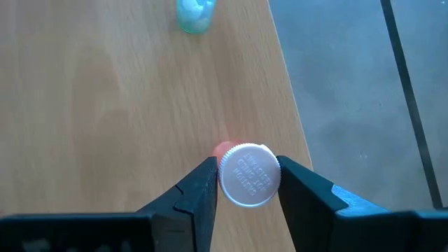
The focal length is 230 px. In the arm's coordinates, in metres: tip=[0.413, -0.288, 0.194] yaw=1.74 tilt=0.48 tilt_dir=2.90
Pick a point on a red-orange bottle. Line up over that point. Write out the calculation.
Red-orange bottle: pixel (248, 175)
Going straight down, the gripper lands at: (250, 165)
Error right in the picture: about -0.005 m
Error up in the picture: about -0.003 m
Picture right, in the arm's axes = (cos(yaw), sin(yaw)) = (cos(1.74), sin(1.74)) = (-0.168, 0.986)
Picture up, in the arm's axes = (-sin(yaw), cos(yaw)) = (-0.986, -0.168)
Move = error right * picture right + error up * picture up = -0.005 * (-0.168, 0.986) + (-0.003) * (-0.986, -0.168) = (0.004, -0.004) m
New position = tip + move = (0.413, -0.288) + (0.004, -0.004) = (0.417, -0.292) m
Distance to move = sqrt(0.004^2 + (-0.004)^2) = 0.006 m
Lined up to begin with (within 0.02 m)? 0.006 < 0.02, so yes
